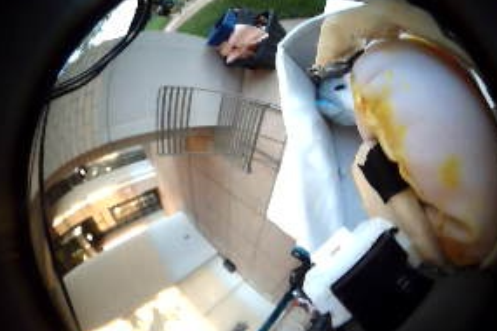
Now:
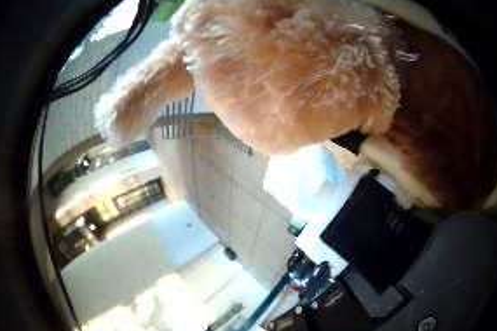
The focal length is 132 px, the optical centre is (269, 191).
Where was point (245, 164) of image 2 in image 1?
[244, 179]
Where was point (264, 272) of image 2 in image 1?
[264, 284]
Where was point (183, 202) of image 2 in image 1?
[181, 214]
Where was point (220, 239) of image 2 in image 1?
[219, 251]
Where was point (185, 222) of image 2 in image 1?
[183, 234]
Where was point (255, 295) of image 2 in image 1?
[256, 308]
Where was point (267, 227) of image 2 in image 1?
[267, 240]
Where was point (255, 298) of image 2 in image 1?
[257, 313]
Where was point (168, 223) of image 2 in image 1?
[166, 236]
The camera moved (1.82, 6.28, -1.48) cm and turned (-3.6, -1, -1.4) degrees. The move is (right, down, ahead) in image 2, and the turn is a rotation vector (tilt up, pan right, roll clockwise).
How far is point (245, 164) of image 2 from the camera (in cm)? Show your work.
In image 1: (244, 179)
Lens distortion: small
Corrected for the turn = (244, 179) rotated by (3.6, 1, 1.4) degrees = (247, 170)
Parallax in y = 170 - 164 = 6 px, too small to triangulate
Depth by eye: about 156.9 cm
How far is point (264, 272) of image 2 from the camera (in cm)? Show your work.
In image 1: (264, 284)
Lens distortion: too large to triangulate
Depth by eye: about 240.4 cm
